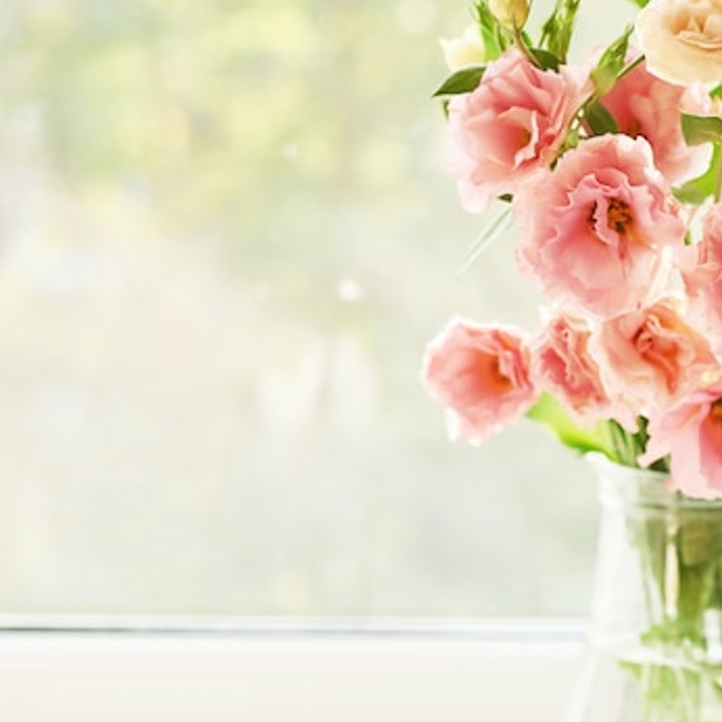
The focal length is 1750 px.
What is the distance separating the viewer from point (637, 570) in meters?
0.95

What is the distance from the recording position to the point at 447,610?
132 cm

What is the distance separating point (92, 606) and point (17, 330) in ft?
0.70

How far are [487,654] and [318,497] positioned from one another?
18 cm

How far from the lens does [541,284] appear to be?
815 millimetres

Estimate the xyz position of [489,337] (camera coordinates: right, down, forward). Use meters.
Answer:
(0.07, -0.01, 0.89)

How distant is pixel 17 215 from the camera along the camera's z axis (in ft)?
4.30

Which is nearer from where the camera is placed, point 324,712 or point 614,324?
point 614,324

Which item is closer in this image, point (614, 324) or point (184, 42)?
point (614, 324)

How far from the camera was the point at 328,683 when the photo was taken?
1.25 meters

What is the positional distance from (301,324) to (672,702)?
0.48 m

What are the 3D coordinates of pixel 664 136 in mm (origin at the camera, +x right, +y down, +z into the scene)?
(150, -111, 856)

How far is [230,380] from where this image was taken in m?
1.32

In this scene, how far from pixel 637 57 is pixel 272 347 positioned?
1.70 feet

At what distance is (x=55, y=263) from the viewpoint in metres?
1.31

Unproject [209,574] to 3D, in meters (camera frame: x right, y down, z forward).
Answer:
(-0.11, 0.16, 1.33)

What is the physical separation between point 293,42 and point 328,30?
1.1 inches

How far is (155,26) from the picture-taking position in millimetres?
1288

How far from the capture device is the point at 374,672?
125 centimetres

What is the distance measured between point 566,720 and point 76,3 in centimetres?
64

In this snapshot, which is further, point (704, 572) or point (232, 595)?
point (232, 595)
